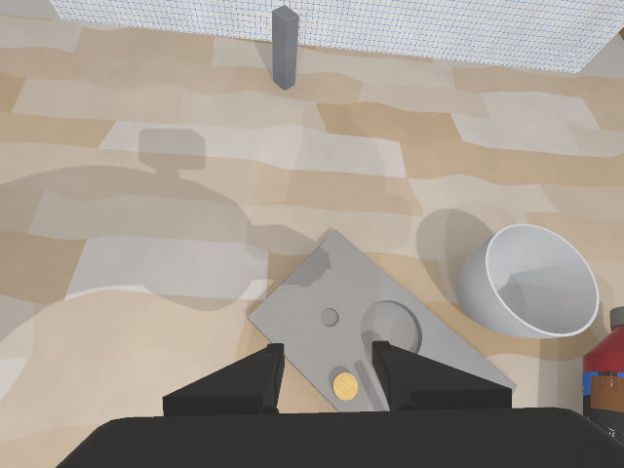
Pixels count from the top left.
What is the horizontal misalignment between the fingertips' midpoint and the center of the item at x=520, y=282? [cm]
15 cm

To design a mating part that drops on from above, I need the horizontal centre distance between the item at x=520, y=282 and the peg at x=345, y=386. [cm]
13 cm

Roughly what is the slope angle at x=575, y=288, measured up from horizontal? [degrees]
87 deg

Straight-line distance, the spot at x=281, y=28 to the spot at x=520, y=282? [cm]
28 cm

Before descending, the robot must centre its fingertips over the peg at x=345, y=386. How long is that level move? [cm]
3 cm

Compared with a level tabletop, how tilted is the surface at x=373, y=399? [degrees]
0 deg

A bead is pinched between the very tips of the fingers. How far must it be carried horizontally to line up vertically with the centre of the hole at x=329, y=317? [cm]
3 cm

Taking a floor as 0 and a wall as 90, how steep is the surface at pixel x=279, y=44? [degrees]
90 deg

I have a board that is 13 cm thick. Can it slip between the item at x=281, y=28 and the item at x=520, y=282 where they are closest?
yes

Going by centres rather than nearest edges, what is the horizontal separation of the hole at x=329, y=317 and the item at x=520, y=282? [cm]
13 cm

